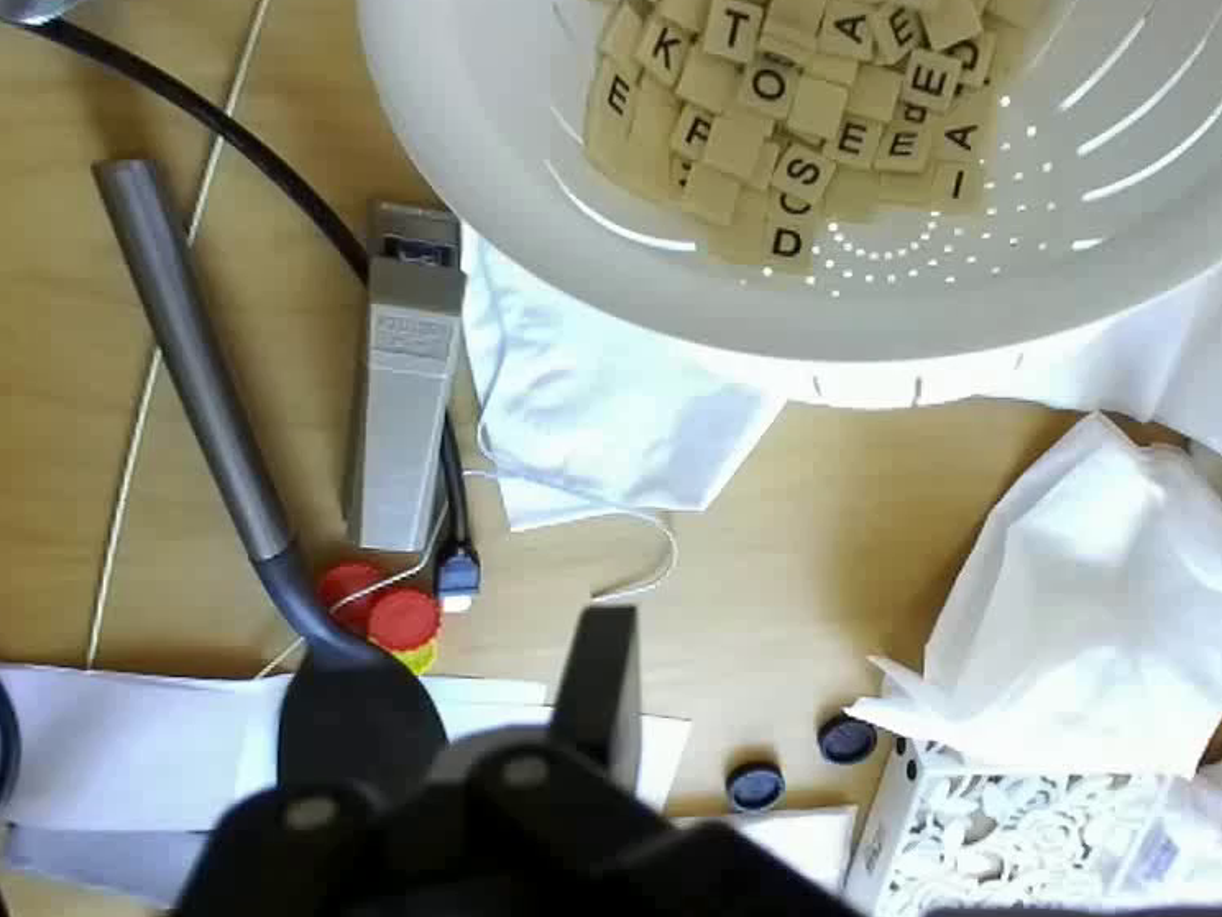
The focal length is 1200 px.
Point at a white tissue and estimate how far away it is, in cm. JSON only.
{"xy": [1117, 605], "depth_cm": 58.4}
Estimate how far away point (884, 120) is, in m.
0.426
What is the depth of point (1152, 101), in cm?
38.2
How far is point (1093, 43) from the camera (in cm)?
40.8
